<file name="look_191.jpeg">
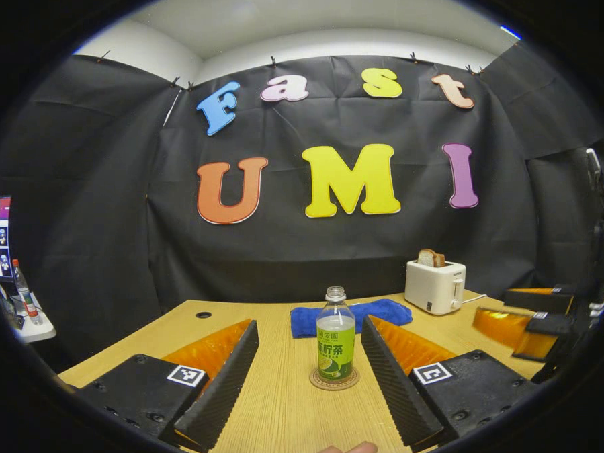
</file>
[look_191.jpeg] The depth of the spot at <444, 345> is 30.7 centimeters.
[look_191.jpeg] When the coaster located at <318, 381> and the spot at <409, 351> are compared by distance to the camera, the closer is the spot at <409, 351>.
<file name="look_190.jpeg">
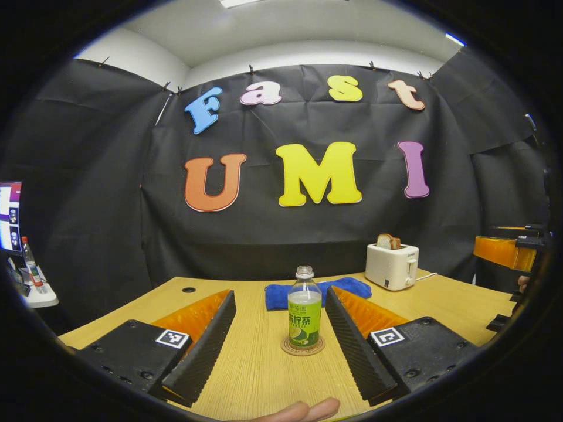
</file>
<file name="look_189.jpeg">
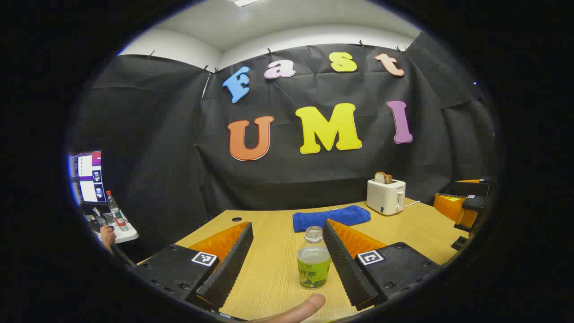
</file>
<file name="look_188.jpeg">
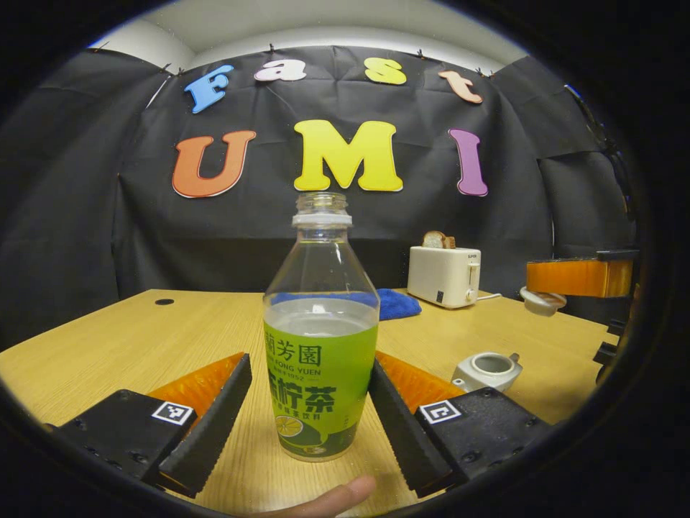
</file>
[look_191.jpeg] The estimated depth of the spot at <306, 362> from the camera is 32.5 centimeters.
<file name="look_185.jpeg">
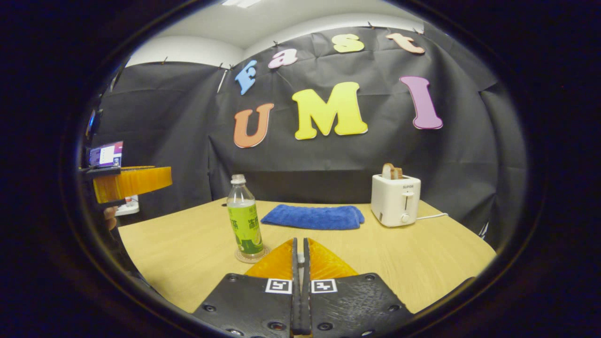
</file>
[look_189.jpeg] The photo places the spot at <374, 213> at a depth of 50.2 centimeters.
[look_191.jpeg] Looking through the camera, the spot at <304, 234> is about 65.9 centimeters away.
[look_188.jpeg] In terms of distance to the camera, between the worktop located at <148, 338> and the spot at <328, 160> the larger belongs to the spot at <328, 160>.
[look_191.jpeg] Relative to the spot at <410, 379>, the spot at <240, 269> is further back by 61.3 centimeters.
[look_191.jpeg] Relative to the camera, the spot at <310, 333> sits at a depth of 43.3 centimeters.
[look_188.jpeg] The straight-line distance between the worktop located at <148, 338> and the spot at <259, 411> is 23.6 centimeters.
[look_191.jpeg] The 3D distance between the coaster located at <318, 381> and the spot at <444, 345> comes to 27.9 centimeters.
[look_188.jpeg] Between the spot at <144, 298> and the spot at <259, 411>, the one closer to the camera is the spot at <259, 411>.
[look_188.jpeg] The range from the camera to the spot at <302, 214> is 11.1 centimeters.
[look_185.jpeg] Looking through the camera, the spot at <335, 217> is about 53.0 centimeters away.
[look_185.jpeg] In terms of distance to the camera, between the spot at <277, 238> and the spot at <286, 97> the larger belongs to the spot at <286, 97>.
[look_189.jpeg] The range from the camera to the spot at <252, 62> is 79.1 centimeters.
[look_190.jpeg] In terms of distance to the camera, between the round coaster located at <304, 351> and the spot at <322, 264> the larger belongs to the spot at <322, 264>.
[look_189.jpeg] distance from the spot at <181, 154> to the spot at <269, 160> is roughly 53.5 centimeters
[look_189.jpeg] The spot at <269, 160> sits 70.7 centimeters from the camera.
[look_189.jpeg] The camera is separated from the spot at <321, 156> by 66.4 centimeters.
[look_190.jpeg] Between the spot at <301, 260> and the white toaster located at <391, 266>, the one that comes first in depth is the white toaster located at <391, 266>.
